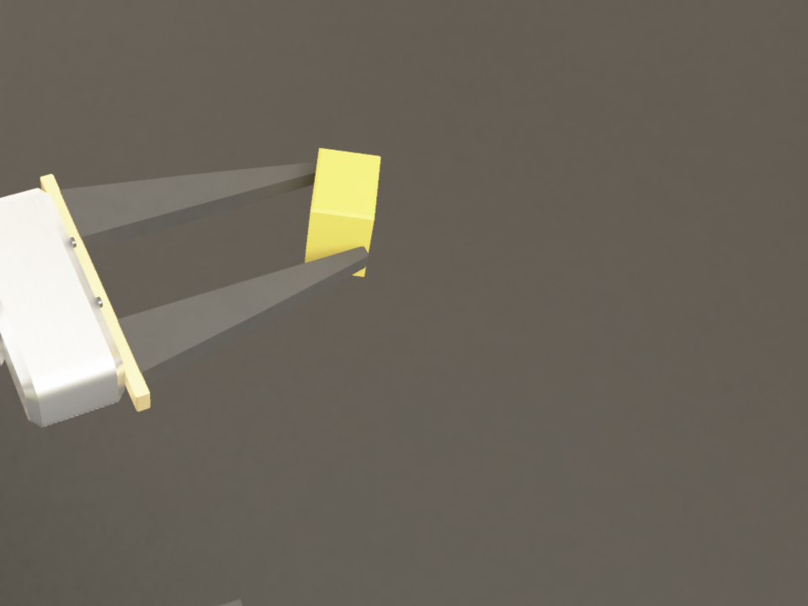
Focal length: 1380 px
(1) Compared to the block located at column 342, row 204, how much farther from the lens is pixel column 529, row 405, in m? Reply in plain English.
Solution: Along the optical axis, pixel column 529, row 405 lies beyond the block located at column 342, row 204 by 1.38 m.
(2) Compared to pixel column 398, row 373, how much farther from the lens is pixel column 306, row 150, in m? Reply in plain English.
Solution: Along the optical axis, pixel column 306, row 150 lies beyond pixel column 398, row 373 by 0.33 m.
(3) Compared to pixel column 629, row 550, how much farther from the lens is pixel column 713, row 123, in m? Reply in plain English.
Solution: Along the optical axis, pixel column 713, row 123 lies beyond pixel column 629, row 550 by 0.62 m.
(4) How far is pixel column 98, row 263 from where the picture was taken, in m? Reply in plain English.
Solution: The range from the camera to pixel column 98, row 263 is 2.15 m.
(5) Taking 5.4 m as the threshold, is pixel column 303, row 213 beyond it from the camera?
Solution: No.
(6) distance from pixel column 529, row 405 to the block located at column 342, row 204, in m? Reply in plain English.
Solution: The Euclidean distance from pixel column 529, row 405 to the block located at column 342, row 204 measures 1.41 m.
